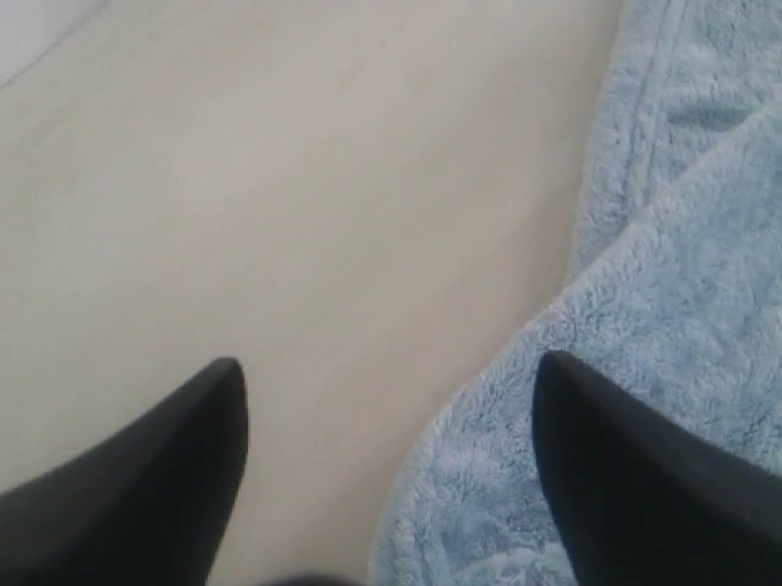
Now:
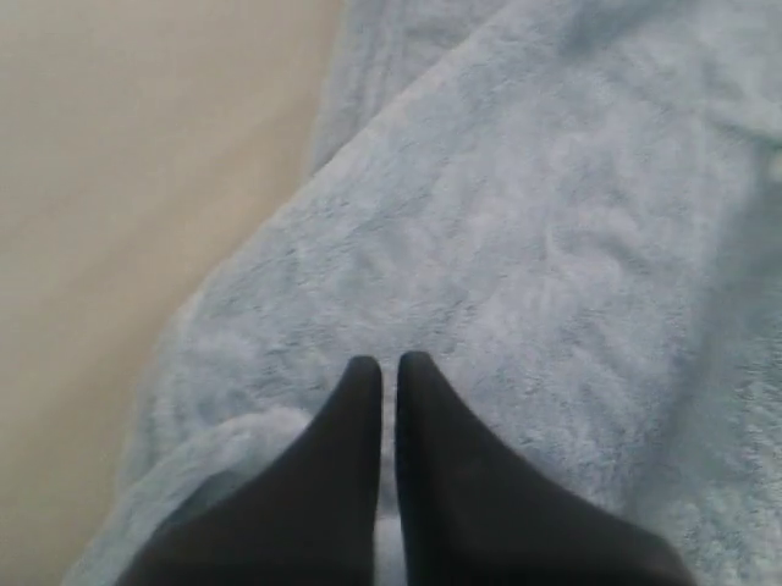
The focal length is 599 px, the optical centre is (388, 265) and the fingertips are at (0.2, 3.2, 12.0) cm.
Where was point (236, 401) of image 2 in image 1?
[488, 532]
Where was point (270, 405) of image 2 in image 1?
[530, 541]
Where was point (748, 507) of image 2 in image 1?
out of view
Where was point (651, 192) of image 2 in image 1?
out of view
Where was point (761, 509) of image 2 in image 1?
out of view
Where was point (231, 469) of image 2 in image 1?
out of view
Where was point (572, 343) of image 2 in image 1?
out of view
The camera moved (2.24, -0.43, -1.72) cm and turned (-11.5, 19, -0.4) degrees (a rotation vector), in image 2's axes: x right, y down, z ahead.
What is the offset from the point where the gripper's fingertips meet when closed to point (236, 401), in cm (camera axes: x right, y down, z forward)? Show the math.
Match in image 1: (488, 532)
Lens distortion: small
Corrected for the turn = (488, 532) rotated by (11.5, -19, 0.4) degrees = (286, 397)
Disparity in x = 286 - 236 = 50 px
Pixels from centre = 286 - 388 = -102 px
Depth = (focal length * move right - pixels from centre * move ahead) / disparity = (599 * 2.24 - (-102) * (-1.72)) / 50 = (1341.76 - 175.44) / 50 = 1166.32 / 50 = 23.3 cm
Right of the camera = (x - centre x) * depth / focal length = (236 - 388) * 23.3 / 599 = -5.9 cm
Down from the camera = (y - centre y) * depth / focal length = (401 - 265) * 23.3 / 599 = 5.3 cm
From the fingertips = (right, down, depth) - fingertips = (-5.9, 5.3, 23.3) - (0.2, 3.2, 12.0) = (-6.1, 2.1, 11.3) cm
Is that point where the fingertips would close? no
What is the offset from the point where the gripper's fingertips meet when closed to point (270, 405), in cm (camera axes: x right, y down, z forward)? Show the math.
Match in image 1: (530, 541)
Lens distortion: small
Corrected for the turn = (530, 541) rotated by (11.5, -19, 0.4) degrees = (324, 401)
Disparity in x = 324 - 270 = 54 px
Pixels from centre = 324 - 388 = -64 px
Depth = (focal length * move right - pixels from centre * move ahead) / disparity = (599 * 2.24 - (-64) * (-1.72)) / 54 = (1341.76 - 110.08) / 54 = 1231.68 / 54 = 22.8 cm
Right of the camera = (x - centre x) * depth / focal length = (270 - 388) * 22.8 / 599 = -4.5 cm
Down from the camera = (y - centre y) * depth / focal length = (405 - 265) * 22.8 / 599 = 5.3 cm
From the fingertips = (right, down, depth) - fingertips = (-4.5, 5.3, 22.8) - (0.2, 3.2, 12.0) = (-4.7, 2.1, 10.8) cm
Is that point where the fingertips would close? no
